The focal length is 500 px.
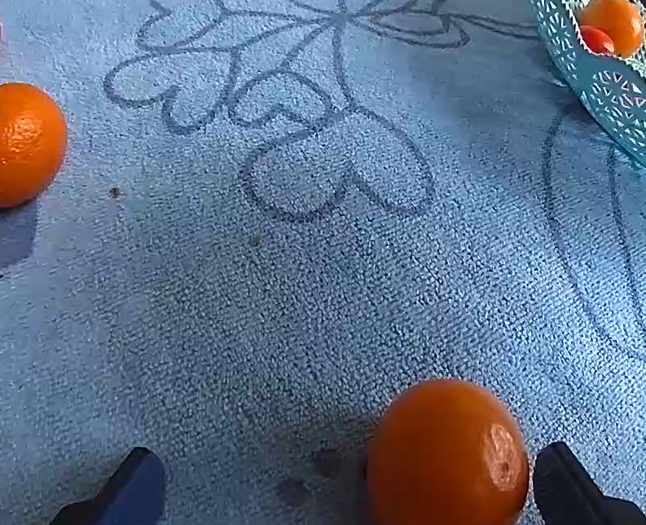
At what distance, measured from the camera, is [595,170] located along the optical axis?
0.606ft

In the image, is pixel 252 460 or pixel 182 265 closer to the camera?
pixel 252 460

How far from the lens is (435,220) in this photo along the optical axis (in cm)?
15.6

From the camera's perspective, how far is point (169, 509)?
105mm

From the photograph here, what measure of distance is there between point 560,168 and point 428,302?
9.0cm

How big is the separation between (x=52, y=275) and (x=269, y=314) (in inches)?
2.55

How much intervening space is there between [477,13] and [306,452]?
22.9 cm

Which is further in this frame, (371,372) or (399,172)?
(399,172)

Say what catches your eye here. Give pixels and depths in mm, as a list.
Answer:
- orange [447, 467]: 92 mm

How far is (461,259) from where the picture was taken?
15.1cm

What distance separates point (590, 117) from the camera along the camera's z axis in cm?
20.4

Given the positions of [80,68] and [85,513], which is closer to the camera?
[85,513]

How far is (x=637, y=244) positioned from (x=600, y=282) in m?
0.031

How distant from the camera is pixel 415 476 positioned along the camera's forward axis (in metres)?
0.094

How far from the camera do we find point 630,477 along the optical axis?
0.119 metres

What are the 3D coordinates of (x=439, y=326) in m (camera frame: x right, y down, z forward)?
(0.033, 0.018, 0.138)

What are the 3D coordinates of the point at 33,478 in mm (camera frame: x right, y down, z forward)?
(-74, 52, 102)

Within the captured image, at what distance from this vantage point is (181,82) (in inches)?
6.77
